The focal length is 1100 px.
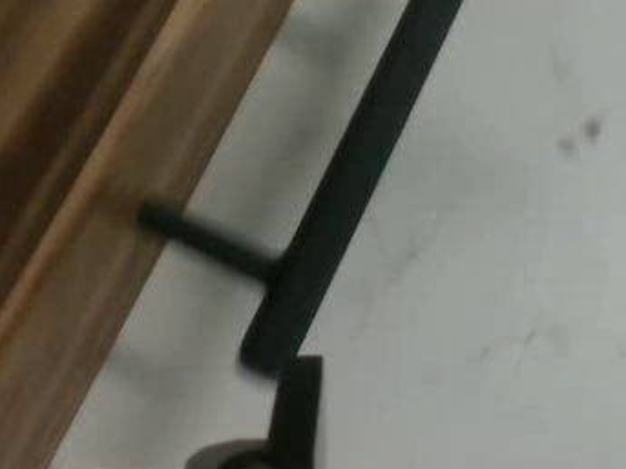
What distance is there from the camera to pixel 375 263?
0.379m

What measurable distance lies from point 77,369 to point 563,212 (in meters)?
0.175

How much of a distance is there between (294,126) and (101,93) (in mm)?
151

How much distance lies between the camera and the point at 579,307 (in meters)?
0.379

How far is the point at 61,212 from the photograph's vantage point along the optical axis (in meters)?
0.241

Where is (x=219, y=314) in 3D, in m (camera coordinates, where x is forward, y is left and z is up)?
(0.370, 0.031, -0.027)

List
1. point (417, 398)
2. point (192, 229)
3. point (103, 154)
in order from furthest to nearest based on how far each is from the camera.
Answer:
point (417, 398) > point (192, 229) > point (103, 154)

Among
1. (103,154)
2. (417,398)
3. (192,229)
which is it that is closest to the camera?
(103,154)

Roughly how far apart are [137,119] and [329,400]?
0.465 feet

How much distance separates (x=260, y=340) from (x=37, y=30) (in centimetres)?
10.5

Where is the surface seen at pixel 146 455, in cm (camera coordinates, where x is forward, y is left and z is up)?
(35.7, 5.2, -7.0)

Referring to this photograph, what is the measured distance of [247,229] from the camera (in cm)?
38.0

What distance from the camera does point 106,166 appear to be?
0.252m

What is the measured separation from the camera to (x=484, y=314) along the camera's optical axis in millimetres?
377

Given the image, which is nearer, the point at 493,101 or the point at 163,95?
the point at 163,95

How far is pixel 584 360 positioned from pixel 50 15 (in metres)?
0.218

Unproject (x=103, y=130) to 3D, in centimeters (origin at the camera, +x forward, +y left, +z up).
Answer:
(24.7, 4.6, 2.3)

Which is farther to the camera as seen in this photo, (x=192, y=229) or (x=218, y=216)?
(x=218, y=216)

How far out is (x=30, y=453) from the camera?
12.54 inches

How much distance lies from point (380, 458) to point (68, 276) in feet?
0.459

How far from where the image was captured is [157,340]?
0.367 meters

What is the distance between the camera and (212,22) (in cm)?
28.8

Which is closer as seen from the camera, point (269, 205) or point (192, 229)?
point (192, 229)
